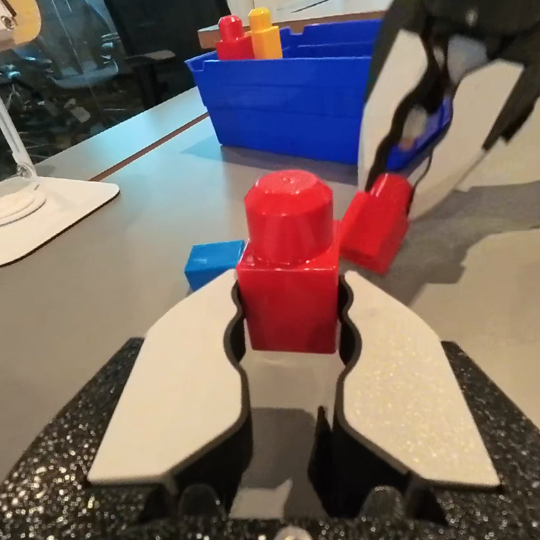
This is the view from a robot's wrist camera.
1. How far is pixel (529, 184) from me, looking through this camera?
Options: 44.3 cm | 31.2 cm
31.2 cm
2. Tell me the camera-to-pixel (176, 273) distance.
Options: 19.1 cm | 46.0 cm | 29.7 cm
29.7 cm
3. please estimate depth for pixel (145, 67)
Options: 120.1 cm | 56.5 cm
120.1 cm
